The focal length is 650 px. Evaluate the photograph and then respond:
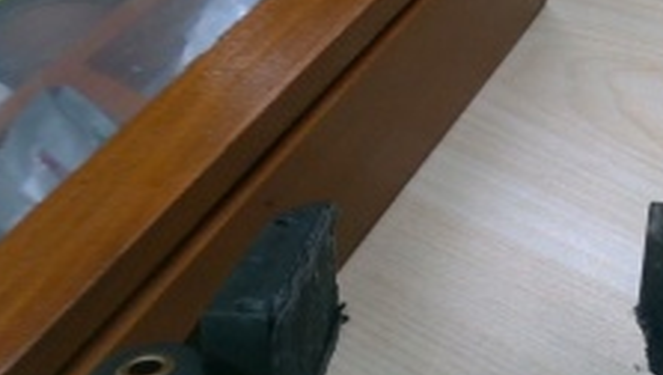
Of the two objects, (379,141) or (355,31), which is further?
(379,141)

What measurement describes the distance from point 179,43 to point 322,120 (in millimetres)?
48

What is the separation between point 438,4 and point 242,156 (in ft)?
0.22

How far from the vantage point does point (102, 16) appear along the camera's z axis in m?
0.18

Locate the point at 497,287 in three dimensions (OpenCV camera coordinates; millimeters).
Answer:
(43, 26, 164)

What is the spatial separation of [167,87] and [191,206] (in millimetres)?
28

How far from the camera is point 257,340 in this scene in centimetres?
7.1

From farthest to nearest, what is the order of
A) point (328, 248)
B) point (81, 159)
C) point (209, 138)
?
point (81, 159), point (209, 138), point (328, 248)

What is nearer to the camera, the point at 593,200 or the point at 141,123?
the point at 141,123

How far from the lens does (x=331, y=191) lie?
15.7 centimetres

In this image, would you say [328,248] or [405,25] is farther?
[405,25]

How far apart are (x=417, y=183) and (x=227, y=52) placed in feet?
0.24

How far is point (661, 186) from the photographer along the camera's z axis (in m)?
0.17

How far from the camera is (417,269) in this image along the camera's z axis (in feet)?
0.56

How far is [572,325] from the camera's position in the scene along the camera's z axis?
0.15m

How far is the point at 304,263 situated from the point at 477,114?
0.13m

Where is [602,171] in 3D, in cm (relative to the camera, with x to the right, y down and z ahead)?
(7.8, -0.5, 17.6)

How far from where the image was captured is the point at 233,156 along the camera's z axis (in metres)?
0.13

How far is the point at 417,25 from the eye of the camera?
15.7 cm

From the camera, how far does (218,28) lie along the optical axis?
16.9 cm

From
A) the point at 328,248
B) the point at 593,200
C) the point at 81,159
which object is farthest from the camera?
the point at 593,200

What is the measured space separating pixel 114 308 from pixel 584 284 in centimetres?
10.9

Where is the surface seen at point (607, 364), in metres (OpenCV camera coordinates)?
(0.066, 0.042, 0.145)
